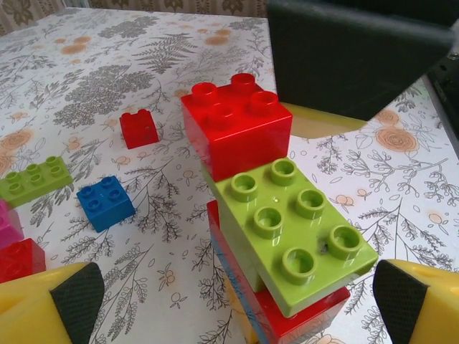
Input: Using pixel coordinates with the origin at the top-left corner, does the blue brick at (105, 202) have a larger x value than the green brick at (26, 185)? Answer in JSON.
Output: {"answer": "yes"}
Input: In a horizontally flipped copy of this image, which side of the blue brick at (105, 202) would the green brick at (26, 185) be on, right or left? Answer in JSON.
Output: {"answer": "right"}
